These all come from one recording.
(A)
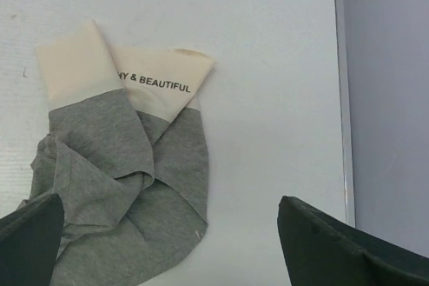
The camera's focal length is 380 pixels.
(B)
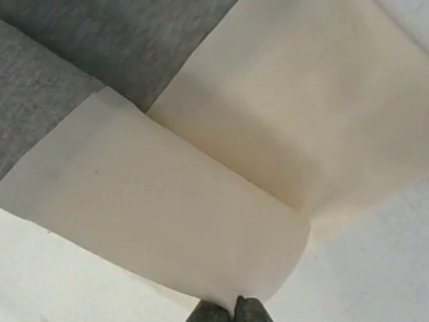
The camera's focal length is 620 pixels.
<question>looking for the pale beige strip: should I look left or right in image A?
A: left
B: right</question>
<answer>A: left</answer>
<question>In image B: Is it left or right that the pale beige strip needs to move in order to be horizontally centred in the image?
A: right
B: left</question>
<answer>B: left</answer>
